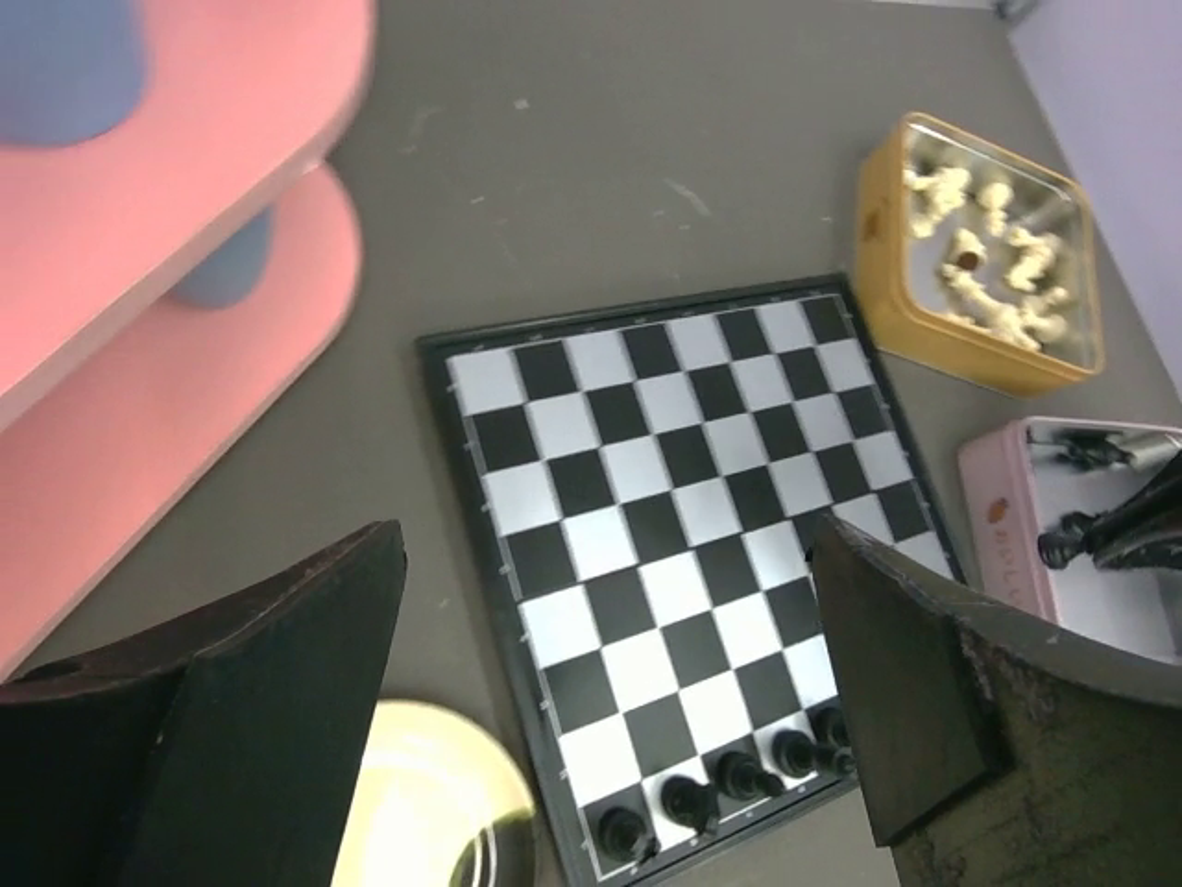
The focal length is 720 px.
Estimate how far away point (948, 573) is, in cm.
47.6
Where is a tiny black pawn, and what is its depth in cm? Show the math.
Location: (691, 804)
Edge pixels: (683, 825), (698, 784)
Size in pixels = sqrt((698 - 683)**2 + (825 - 784)**2) = 44 px
Real size ~ 2.2 cm
Depth = focal length * real size / size in pixels = 720 * 2.2 / 44 = 36.0 cm
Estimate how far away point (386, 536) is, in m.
0.139
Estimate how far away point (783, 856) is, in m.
0.407
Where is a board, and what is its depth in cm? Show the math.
Location: (651, 453)
Edge pixels: (641, 306), (789, 817)
Size in pixels = sqrt((789 - 641)**2 + (817 - 306)**2) = 532 px
Real size ~ 31.1 cm
Depth = focal length * real size / size in pixels = 720 * 31.1 / 532 = 42.1 cm
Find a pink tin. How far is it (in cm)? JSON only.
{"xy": [1020, 490], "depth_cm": 48.1}
